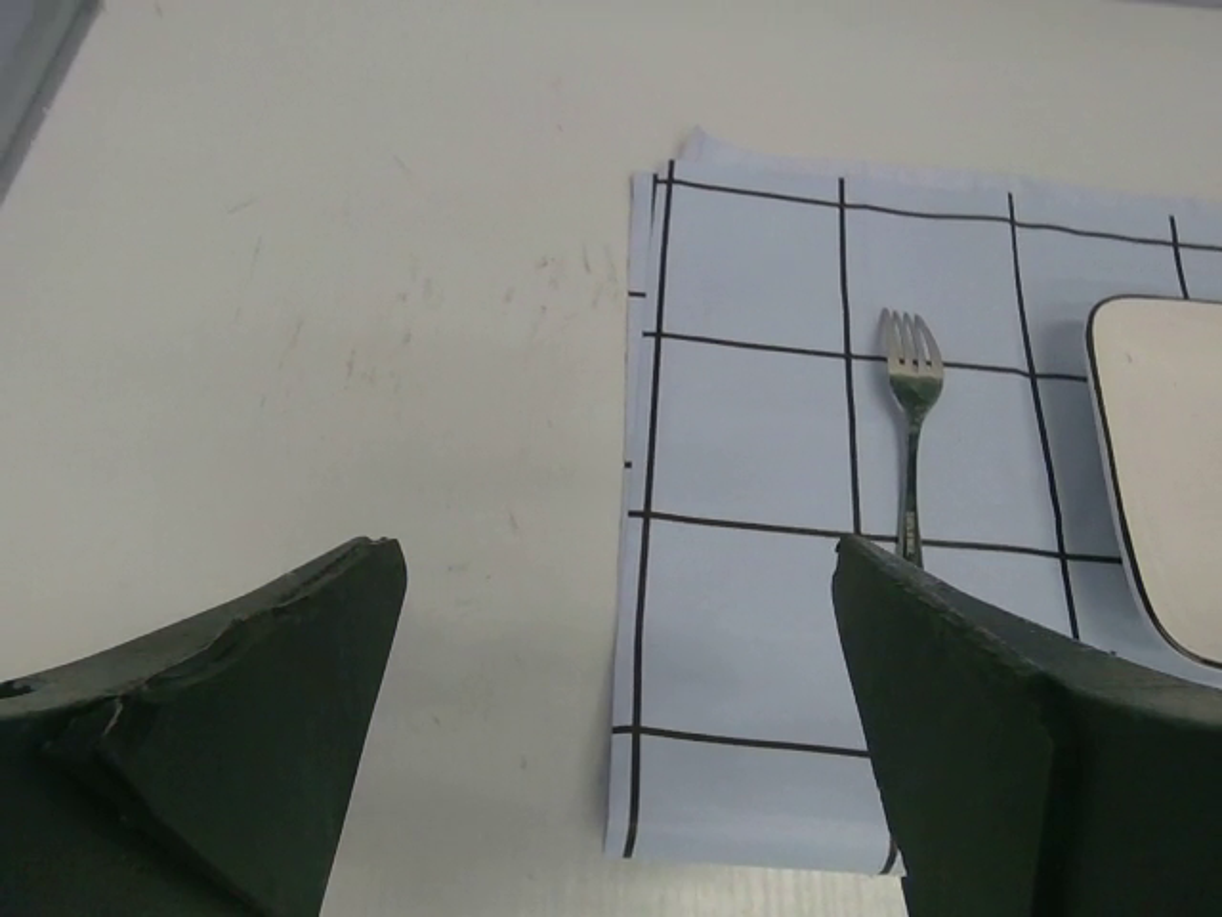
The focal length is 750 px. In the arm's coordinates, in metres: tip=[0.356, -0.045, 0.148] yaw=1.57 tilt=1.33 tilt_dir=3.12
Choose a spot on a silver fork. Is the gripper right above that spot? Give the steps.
Silver fork: pixel (913, 362)
Where the gripper would land: (586, 674)
Gap right in the image ≈ 0.135 m
Gap up in the image ≈ 0.128 m
Image right, in the arm's axes = (cos(yaw), sin(yaw)) = (cos(1.57), sin(1.57)) = (0.001, 1.000)
Image up, in the arm's axes = (-sin(yaw), cos(yaw)) = (-1.000, 0.001)
Move = gap right × image right + gap up × image up = 0.135 × (0.001, 1.000) + 0.128 × (-1.000, 0.001) = (-0.128, 0.135) m
Goal = tip + move = (0.356, -0.045) + (-0.128, 0.135) = (0.228, 0.090) m
Length of the move = √((-0.128)² + 0.135²) = 0.186 m
Lined up (within 0.02 m)? 0.186 ≥ 0.02, so no
